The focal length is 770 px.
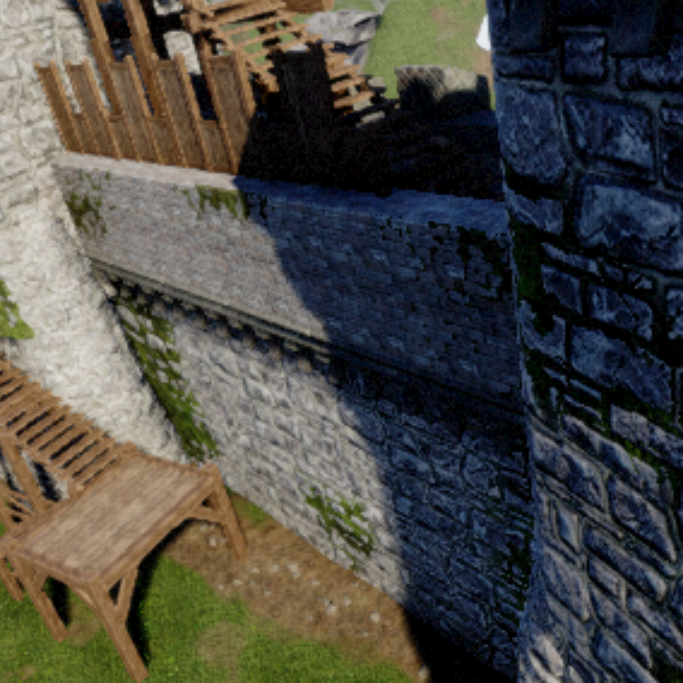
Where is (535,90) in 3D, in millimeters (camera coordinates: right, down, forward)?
(1468, -1882, 5956)

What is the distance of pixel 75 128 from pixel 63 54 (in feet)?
7.31

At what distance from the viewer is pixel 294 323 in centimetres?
1435

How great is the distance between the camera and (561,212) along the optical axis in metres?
6.19

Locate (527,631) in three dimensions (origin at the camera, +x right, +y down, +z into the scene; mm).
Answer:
(2460, 3842, 9920)

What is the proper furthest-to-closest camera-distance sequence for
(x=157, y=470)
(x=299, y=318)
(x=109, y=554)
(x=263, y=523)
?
(x=263, y=523)
(x=157, y=470)
(x=109, y=554)
(x=299, y=318)

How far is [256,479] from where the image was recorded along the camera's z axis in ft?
68.1

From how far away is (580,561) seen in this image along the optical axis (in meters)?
7.92

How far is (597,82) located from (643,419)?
262 cm

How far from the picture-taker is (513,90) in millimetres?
6184

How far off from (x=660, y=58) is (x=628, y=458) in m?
3.26

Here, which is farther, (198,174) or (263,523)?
(263,523)

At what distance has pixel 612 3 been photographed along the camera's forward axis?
16.4ft

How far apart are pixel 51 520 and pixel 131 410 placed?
13.4 ft

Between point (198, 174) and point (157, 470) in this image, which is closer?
point (198, 174)

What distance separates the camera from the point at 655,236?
5.37 metres

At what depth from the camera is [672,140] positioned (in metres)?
4.96

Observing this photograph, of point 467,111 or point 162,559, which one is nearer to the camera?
point 467,111

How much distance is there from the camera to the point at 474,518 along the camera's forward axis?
1369cm

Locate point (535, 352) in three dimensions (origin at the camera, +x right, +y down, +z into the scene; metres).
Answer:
(1.83, 0.12, 7.26)

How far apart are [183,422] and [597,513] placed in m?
17.3

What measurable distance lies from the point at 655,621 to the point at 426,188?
24.5 ft

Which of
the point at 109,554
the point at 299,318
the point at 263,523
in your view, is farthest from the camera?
the point at 263,523
